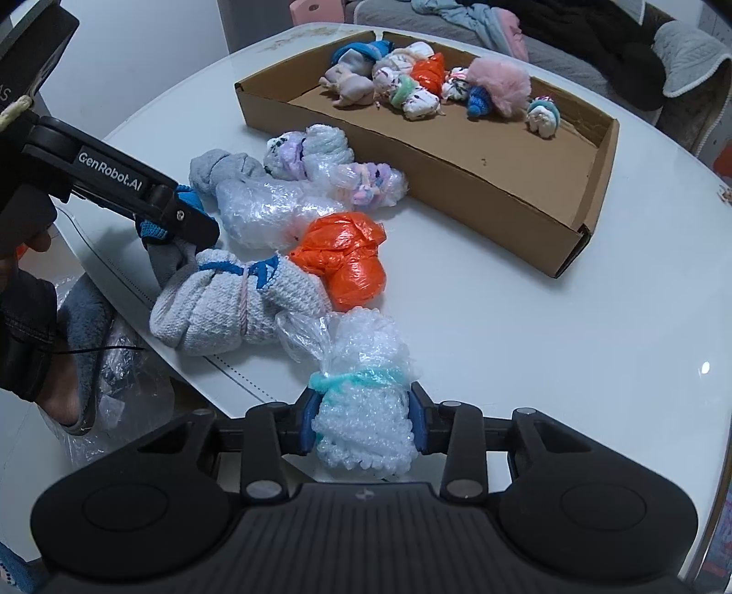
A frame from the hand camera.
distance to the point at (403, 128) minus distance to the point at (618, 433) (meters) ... 0.123
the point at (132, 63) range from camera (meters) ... 0.764
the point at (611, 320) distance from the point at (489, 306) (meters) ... 0.091
